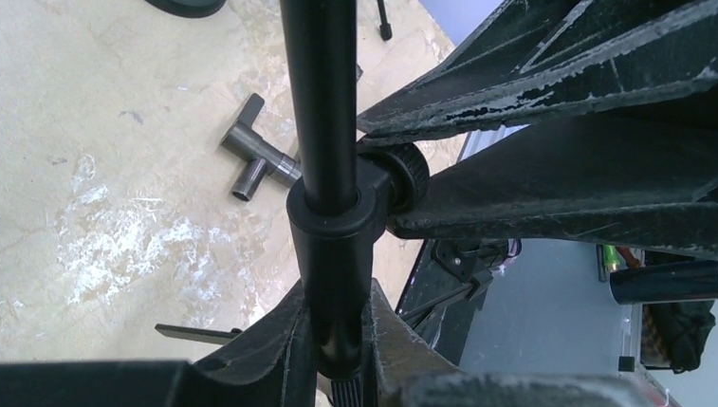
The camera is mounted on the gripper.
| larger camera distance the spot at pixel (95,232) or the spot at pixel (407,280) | The spot at pixel (407,280) |
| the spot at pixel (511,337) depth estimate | 57.9 centimetres |
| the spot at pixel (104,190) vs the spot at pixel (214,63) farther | The spot at pixel (214,63) |
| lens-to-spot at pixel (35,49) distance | 32.6 centimetres |
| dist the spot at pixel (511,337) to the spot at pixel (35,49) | 62.5 centimetres |
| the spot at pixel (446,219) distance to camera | 10.1 centimetres |
